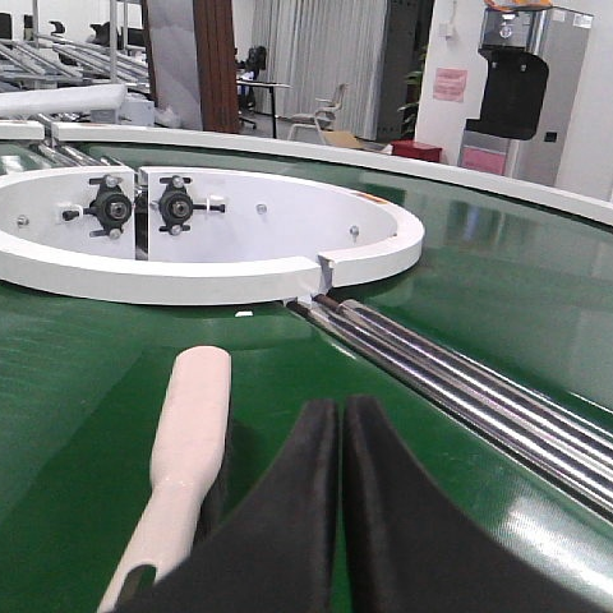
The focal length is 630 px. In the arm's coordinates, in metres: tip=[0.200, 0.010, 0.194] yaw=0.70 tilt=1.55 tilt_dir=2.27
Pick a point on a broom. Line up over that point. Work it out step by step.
Broom: at (190, 439)
Spot straight below the gripper: below the image
Gap right in the image ≈ -0.061 m
Gap up in the image ≈ 0.177 m
Image right, in the arm's axes = (cos(yaw), sin(yaw)) = (cos(0.70), sin(0.70)) = (0.765, 0.644)
Image up, in the arm's axes = (-sin(yaw), cos(yaw)) = (-0.644, 0.765)
Move = gap right × image right + gap up × image up = -0.061 × (0.765, 0.644) + 0.177 × (-0.644, 0.765) = (-0.161, 0.096) m
Target = tip + move = (0.200, 0.010) + (-0.161, 0.096) = (0.039, 0.106) m
Length of the move = √((-0.161)² + 0.096²) = 0.187 m
Lined up to begin with (within 0.02 m)? 0.187 ≥ 0.02, so no
